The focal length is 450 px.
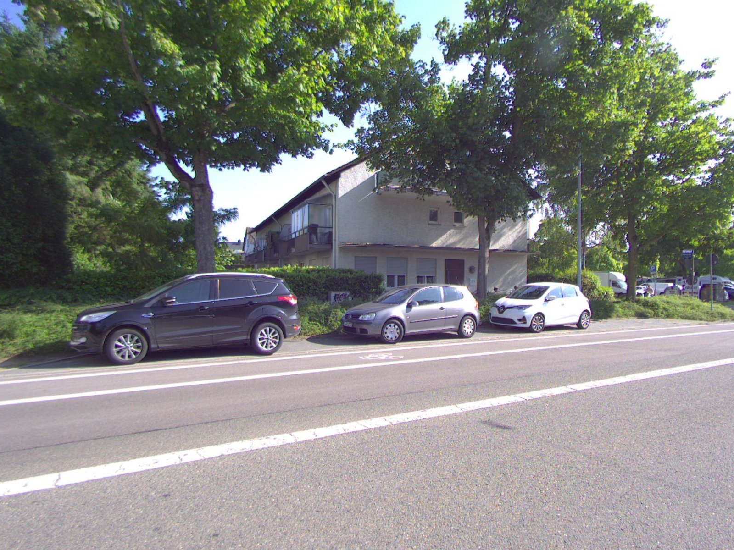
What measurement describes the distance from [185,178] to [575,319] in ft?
43.6

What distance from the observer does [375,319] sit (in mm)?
11305

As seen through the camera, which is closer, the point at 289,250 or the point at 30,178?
the point at 30,178

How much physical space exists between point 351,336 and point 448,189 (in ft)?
21.5

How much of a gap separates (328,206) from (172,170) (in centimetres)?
1258

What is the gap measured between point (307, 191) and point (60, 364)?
21463 millimetres

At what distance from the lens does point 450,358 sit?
8.63 metres

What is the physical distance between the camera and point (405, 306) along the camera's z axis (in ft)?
38.6

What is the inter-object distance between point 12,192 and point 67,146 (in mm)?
2328

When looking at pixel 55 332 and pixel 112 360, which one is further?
pixel 55 332

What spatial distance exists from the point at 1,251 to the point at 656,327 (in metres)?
20.3

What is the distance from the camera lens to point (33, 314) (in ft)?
32.4

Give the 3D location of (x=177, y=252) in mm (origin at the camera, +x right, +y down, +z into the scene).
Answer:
(-6734, -765, 16178)

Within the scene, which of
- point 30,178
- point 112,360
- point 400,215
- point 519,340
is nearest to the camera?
point 112,360

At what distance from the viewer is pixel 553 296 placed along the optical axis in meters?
14.9

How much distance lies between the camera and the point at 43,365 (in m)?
8.20

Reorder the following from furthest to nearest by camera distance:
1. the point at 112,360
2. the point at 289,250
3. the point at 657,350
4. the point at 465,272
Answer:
the point at 289,250, the point at 465,272, the point at 657,350, the point at 112,360

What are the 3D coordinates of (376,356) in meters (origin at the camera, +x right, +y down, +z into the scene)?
(0.20, 1.56, 8.95)

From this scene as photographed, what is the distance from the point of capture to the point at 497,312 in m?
14.7

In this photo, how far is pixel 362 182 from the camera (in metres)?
23.6

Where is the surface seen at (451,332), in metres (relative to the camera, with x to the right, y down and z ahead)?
(2.51, 1.65, 13.32)

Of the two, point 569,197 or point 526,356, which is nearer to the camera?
point 526,356

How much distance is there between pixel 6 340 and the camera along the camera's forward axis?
9221 millimetres
